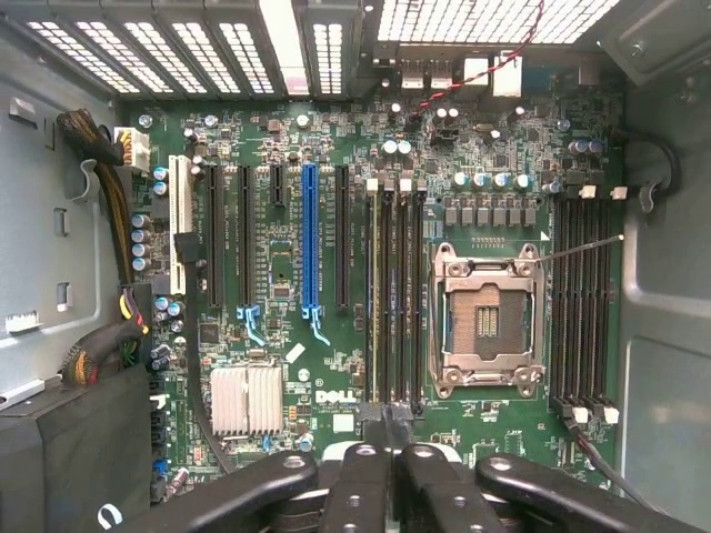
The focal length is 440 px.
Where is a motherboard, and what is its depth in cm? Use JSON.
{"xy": [333, 146], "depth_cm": 28.4}
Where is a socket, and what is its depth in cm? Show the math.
Position in the image: (487, 319)
Edge pixels: (485, 385), (487, 257)
Span in pixels = √((487 - 485)² + (385 - 257)²) = 128 px
Actual span ≈ 8.4 cm
Depth = focal length × actual span / span in pixels = 440 × 8.4 / 128 = 28.9 cm
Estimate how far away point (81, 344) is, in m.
0.217
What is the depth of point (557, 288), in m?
0.289
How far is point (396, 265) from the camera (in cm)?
28.6
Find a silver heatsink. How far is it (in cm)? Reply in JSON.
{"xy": [247, 398], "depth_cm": 28.3}
